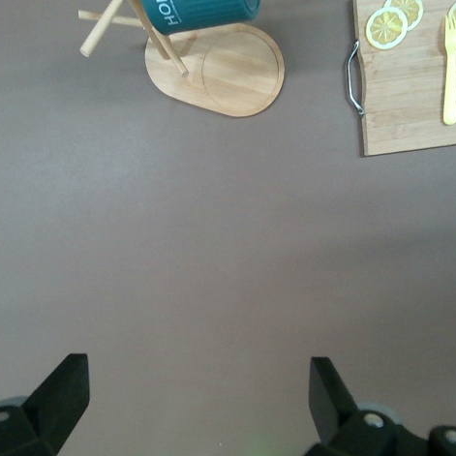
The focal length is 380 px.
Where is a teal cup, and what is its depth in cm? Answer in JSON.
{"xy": [172, 16], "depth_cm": 35.1}
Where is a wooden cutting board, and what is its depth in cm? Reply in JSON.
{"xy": [405, 75], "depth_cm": 57.3}
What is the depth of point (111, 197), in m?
0.622
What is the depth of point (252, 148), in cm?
60.8
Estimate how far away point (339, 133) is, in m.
0.603
